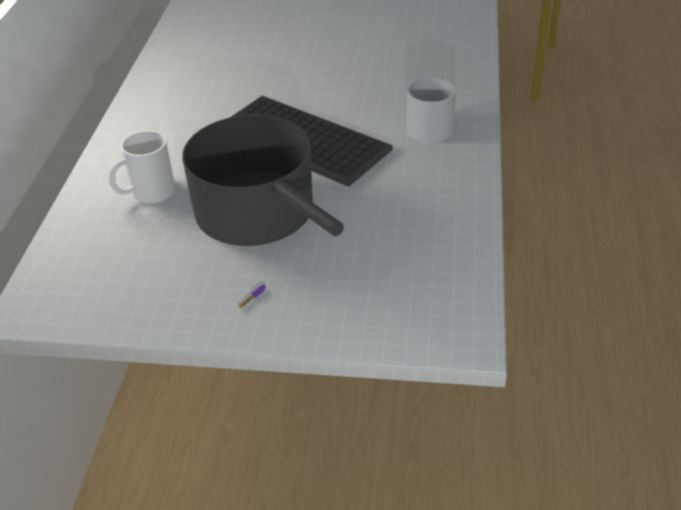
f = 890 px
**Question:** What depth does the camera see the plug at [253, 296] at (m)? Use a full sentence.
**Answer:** The distance from the camera to the plug at [253, 296] is 1.30m.

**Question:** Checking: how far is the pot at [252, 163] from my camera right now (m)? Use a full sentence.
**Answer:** From where the picture was taken, the pot at [252, 163] is about 1.52m away.

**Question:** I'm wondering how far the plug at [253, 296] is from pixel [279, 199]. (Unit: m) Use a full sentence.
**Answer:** The direct distance between pixel [279, 199] and the plug at [253, 296] works out to 0.16m.

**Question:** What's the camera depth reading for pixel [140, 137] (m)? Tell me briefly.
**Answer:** The picture puts pixel [140, 137] at a depth of 1.48m.

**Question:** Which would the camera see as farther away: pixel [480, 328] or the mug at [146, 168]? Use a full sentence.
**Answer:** Between pixel [480, 328] and the mug at [146, 168], the object deeper in the scene is the mug at [146, 168].

